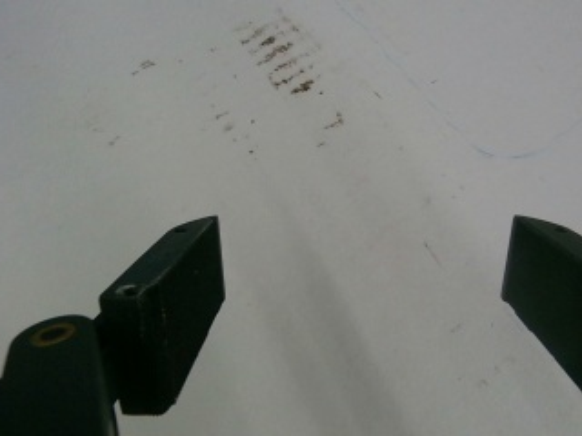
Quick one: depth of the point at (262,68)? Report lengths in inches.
~10.2 inches
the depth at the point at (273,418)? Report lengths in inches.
~7.1 inches
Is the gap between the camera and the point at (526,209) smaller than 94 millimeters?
no
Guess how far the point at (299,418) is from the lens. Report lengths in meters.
~0.181 meters
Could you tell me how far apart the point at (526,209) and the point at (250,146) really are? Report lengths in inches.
~6.4 inches
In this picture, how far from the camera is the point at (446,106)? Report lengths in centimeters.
~24.0 centimeters
